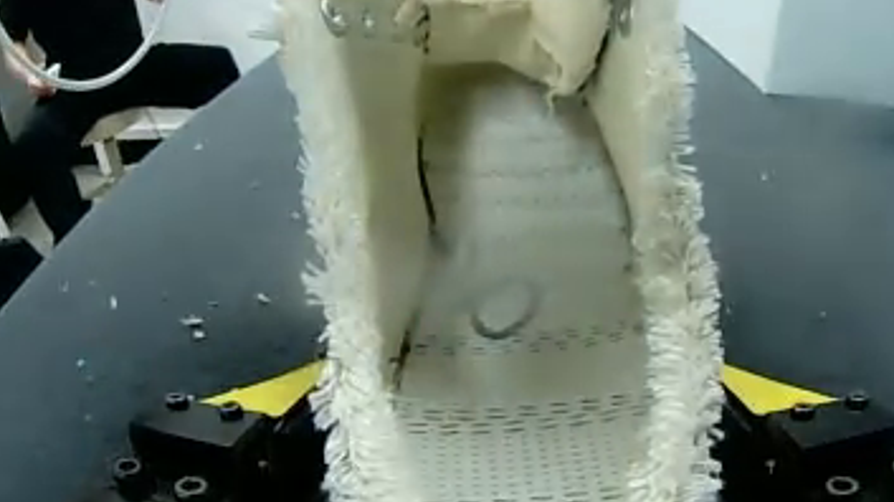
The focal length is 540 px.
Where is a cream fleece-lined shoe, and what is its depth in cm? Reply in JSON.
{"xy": [512, 280], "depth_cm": 15.6}
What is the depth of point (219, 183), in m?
0.216
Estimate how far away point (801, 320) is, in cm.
15.5
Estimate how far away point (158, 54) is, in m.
1.165
